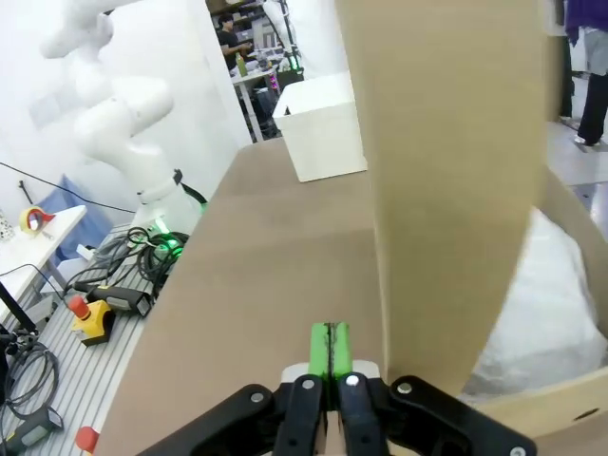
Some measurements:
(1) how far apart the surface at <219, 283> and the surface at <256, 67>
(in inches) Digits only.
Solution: 122.8
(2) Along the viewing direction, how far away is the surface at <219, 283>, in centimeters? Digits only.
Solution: 49.9
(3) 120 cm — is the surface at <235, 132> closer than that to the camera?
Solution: No.
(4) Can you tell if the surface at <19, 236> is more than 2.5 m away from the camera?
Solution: No.
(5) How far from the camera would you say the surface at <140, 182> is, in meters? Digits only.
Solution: 0.744
